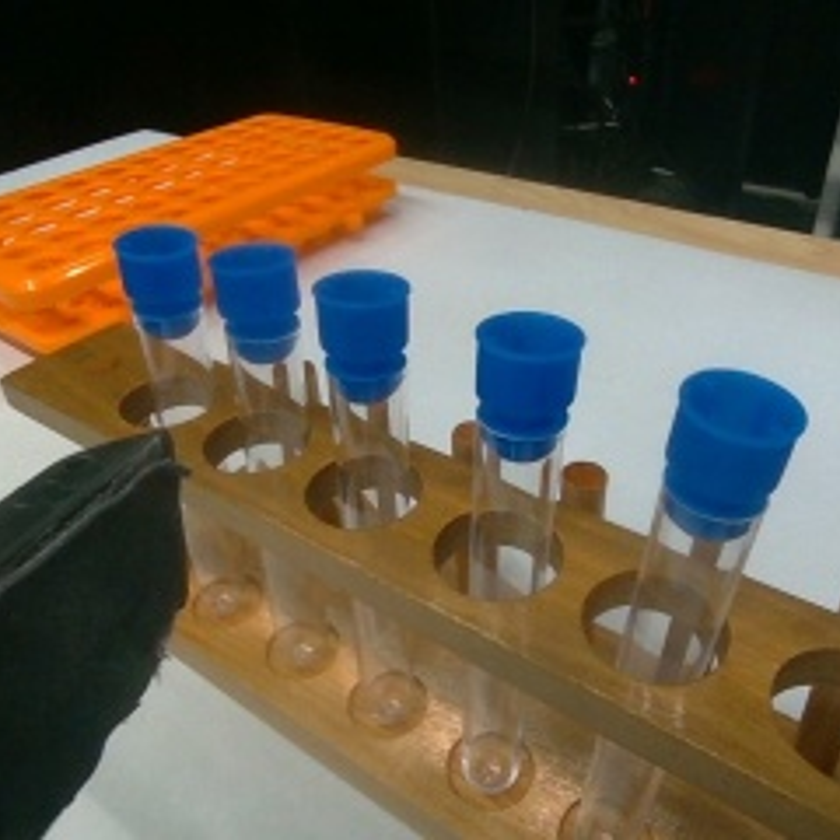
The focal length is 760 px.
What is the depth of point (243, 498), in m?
0.15
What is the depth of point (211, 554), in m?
0.20
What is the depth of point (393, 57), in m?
1.56
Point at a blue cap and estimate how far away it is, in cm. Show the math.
Pixel: (530, 341)
Edges: (530, 313), (530, 460)
Apparent span = 460 - 313 = 147 px
Real span ≈ 2.3 cm
Distance = focal length * real span / apparent span = 760 * 2.3 / 147 = 11.9 cm
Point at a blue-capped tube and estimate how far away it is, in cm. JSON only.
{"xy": [740, 418], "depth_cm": 9.3}
